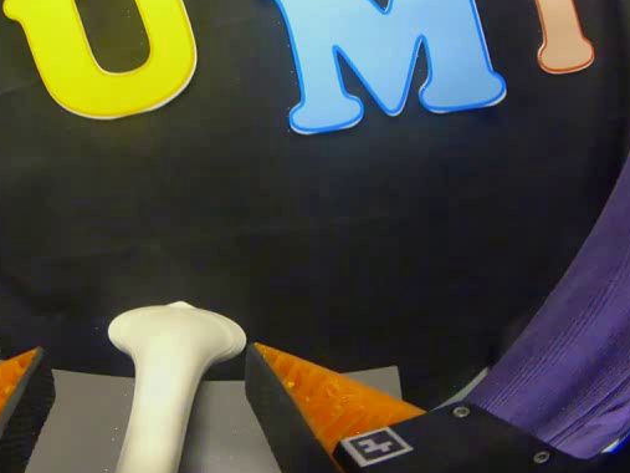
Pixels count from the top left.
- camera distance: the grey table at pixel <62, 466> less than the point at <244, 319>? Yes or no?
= Yes.
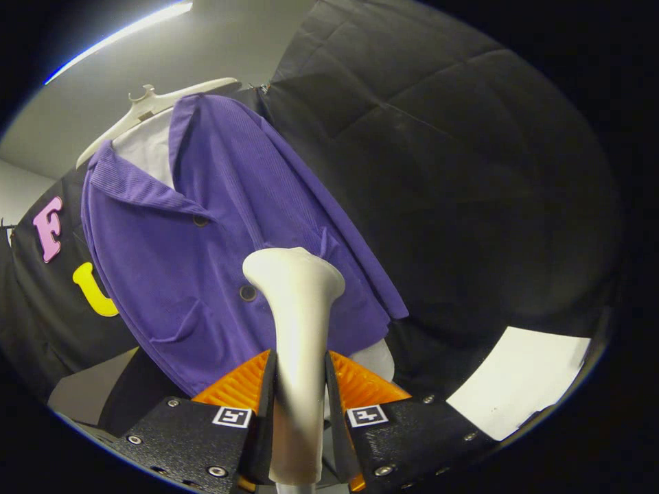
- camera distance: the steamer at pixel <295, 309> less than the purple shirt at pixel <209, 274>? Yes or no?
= Yes.
